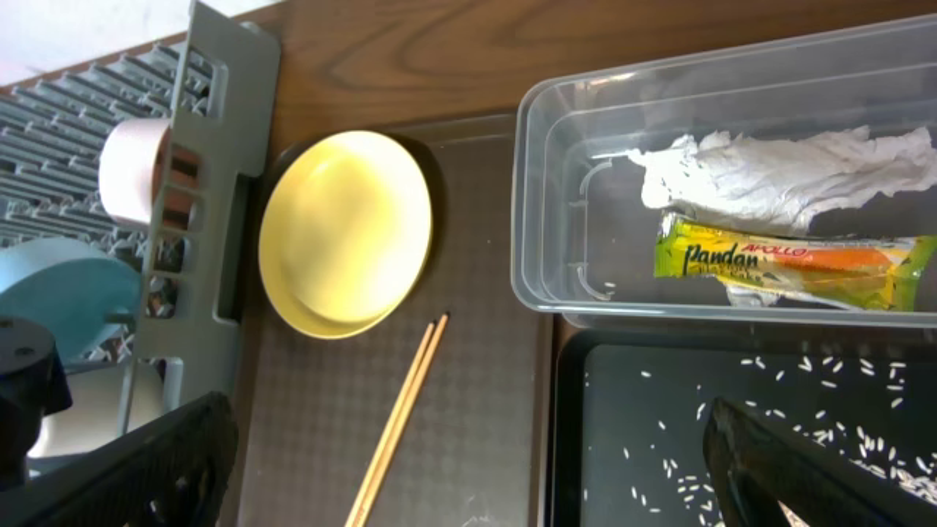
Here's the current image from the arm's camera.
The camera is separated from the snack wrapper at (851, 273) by 26.2 centimeters.
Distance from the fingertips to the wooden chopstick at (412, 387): 29.4 centimeters.
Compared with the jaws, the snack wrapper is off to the right.
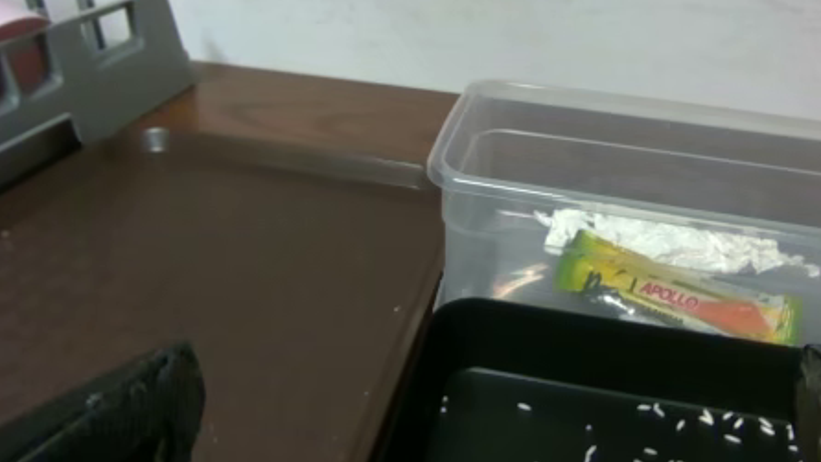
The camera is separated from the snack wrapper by 30.8 centimeters.
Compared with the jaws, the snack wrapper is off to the right.
